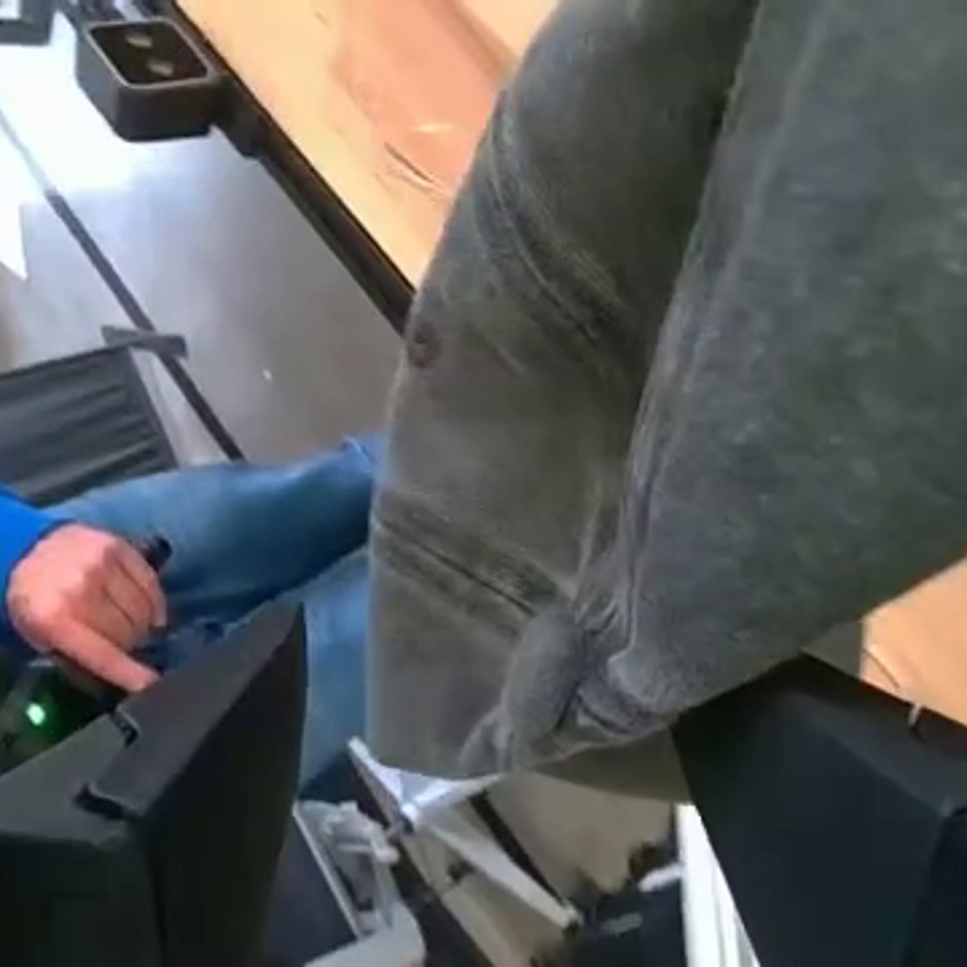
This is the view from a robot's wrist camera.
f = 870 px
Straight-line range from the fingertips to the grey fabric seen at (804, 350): 5.3cm.
